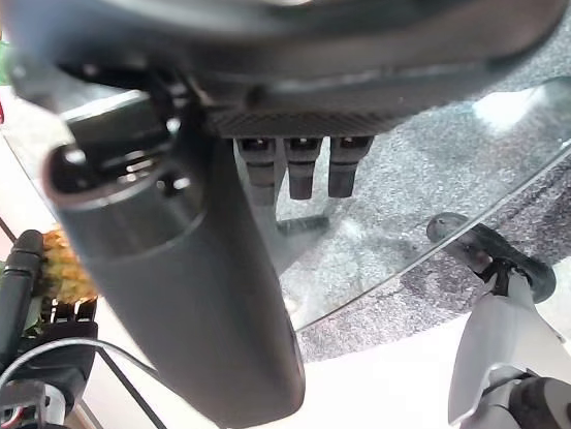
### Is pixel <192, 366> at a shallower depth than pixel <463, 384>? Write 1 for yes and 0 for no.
1

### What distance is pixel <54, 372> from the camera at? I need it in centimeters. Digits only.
24

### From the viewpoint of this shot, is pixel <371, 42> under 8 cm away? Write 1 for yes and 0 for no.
1

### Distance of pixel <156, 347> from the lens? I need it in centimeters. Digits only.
7

